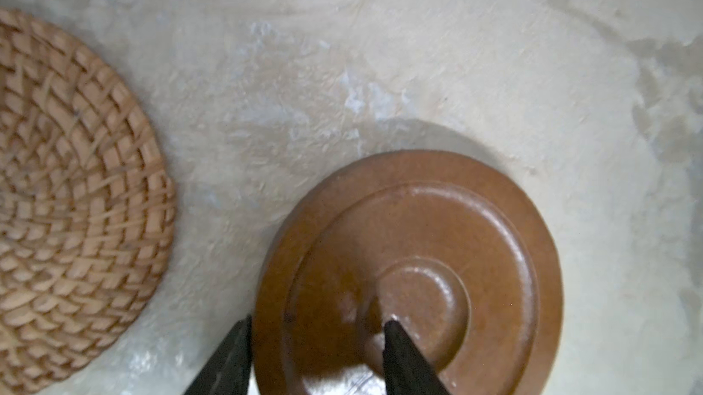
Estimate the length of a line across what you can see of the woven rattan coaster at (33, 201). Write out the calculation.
Actual size ≈ 9.9 cm
Edge pixels: (49, 22), (49, 385)
Size in pixels = 385 - 22 = 363 px
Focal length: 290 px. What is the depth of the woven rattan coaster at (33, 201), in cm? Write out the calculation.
Distance from the camera = focal length * actual size / size in pixels = 290 * 9.9 / 363 = 7.9 cm
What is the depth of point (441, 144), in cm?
10.4
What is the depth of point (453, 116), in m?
0.104
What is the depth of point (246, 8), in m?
0.091
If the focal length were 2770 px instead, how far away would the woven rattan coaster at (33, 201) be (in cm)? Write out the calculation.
Distance from the camera = focal length * actual size / size in pixels = 2770 * 9.9 / 363 = 75.5 cm
